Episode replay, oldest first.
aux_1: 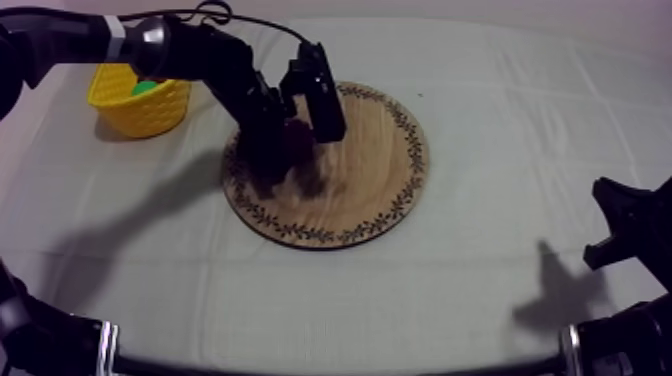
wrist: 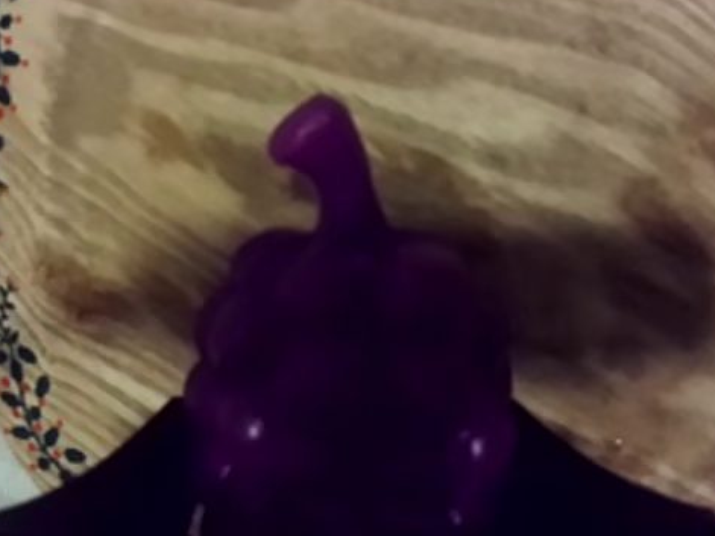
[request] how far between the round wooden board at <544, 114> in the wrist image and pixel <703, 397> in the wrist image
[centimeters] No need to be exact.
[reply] about 9cm
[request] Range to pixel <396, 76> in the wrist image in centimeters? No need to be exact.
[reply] about 14cm
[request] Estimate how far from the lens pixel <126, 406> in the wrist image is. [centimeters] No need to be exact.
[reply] about 17cm
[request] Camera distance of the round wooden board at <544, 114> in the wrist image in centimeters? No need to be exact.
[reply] about 14cm
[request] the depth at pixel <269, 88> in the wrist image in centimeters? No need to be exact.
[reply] about 14cm
